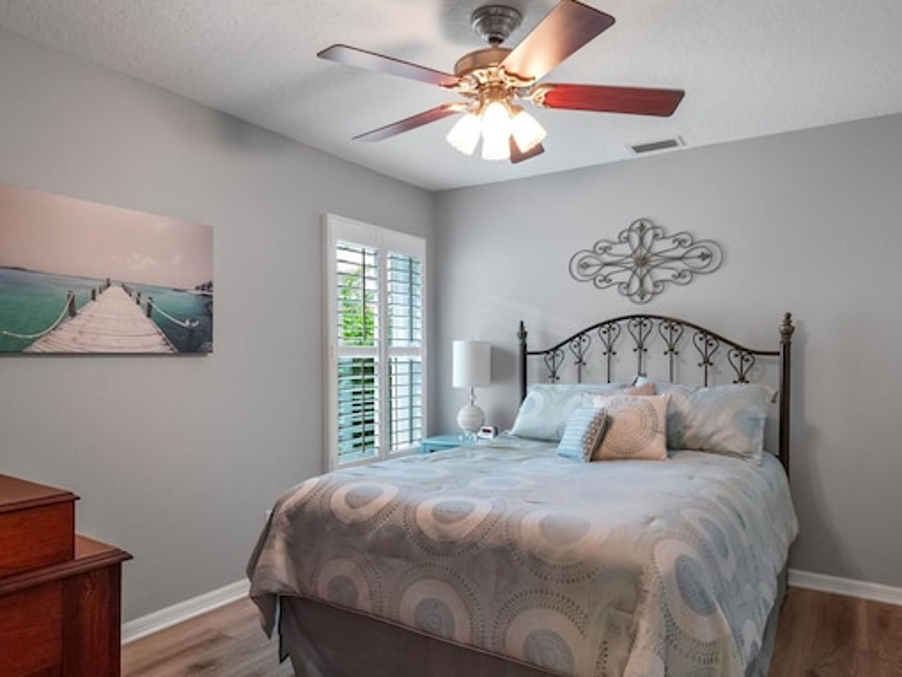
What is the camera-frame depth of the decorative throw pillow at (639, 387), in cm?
340.2
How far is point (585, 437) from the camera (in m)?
2.99
